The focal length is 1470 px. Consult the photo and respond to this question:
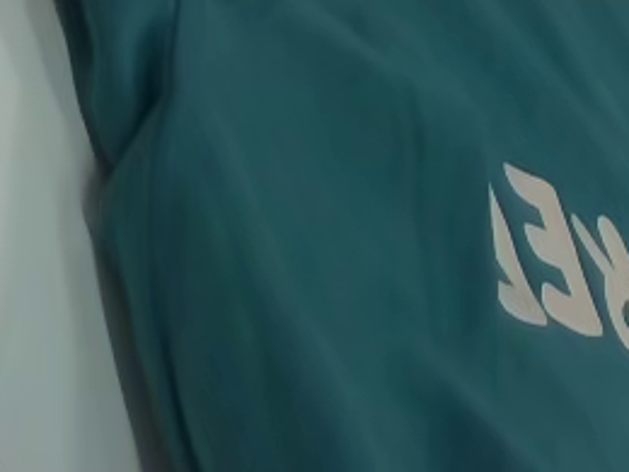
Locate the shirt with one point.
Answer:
(390,327)

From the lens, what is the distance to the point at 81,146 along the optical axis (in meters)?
0.28

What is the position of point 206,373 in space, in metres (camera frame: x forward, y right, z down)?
(0.256, -0.019, 0.024)

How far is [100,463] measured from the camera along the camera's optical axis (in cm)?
24.6

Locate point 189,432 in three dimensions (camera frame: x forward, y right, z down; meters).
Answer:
(0.255, -0.022, 0.034)

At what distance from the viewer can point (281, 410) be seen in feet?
0.83

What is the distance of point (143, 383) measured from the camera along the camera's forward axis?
0.26 meters

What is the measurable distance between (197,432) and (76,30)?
92mm

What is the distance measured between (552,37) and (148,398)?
0.871 feet

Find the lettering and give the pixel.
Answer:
(596, 277)

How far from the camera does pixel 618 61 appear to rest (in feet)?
1.76

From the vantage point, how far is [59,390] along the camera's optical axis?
24.6 cm

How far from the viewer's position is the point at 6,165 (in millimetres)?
262

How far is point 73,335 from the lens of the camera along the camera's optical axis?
255 millimetres

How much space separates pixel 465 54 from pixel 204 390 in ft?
0.64
